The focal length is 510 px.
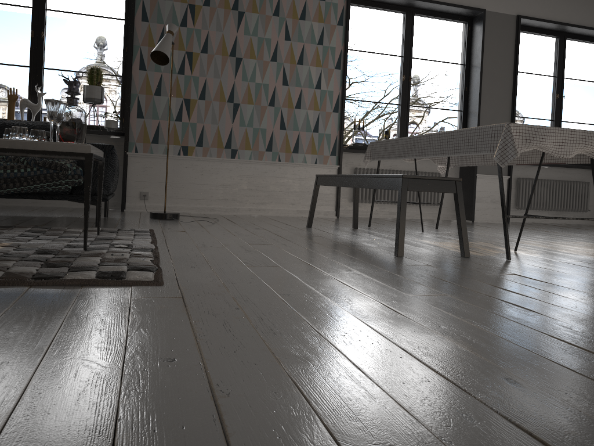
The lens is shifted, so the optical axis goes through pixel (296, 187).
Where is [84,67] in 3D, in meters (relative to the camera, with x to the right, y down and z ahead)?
(-13.94, -7.91, 33.66)

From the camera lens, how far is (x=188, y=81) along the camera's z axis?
5.35m

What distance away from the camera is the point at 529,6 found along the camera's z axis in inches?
257

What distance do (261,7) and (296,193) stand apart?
2049mm

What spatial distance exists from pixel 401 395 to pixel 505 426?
184 millimetres

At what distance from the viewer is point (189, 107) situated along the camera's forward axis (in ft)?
17.6

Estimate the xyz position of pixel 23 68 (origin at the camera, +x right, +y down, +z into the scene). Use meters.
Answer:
(-17.39, -7.56, 32.64)

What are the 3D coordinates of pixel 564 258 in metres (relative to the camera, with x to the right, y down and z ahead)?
(1.65, 0.43, 3.18)

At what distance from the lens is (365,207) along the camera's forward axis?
20.6ft

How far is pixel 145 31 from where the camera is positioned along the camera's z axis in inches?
205

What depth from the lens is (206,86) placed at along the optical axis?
541 cm

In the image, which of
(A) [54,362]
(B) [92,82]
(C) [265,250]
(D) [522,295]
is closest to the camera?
(A) [54,362]

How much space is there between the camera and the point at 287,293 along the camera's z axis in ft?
5.78

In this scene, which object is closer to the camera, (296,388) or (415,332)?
(296,388)

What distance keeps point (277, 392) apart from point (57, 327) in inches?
25.1

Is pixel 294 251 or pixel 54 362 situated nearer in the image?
pixel 54 362

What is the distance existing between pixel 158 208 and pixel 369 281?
144 inches

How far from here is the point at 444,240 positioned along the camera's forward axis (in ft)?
12.9

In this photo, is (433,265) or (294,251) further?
(294,251)

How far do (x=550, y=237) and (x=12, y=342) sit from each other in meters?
4.56

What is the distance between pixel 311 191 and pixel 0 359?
480 centimetres

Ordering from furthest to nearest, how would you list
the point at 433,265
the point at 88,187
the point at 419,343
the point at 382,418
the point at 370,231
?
the point at 370,231
the point at 433,265
the point at 88,187
the point at 419,343
the point at 382,418

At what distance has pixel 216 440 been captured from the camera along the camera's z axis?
0.75 meters
